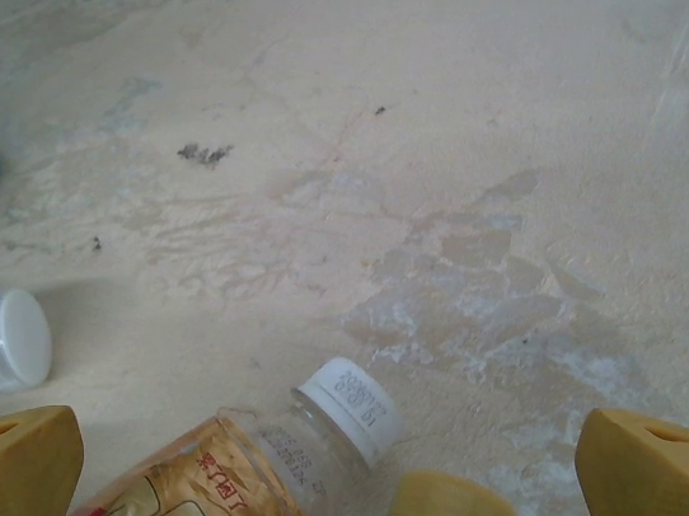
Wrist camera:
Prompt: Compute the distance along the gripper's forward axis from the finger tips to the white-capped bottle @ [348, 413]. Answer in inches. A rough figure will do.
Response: 1 inch

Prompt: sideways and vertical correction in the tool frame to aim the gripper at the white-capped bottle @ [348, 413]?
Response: 5 millimetres to the right and 25 millimetres down

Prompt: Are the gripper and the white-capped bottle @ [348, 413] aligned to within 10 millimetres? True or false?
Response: False

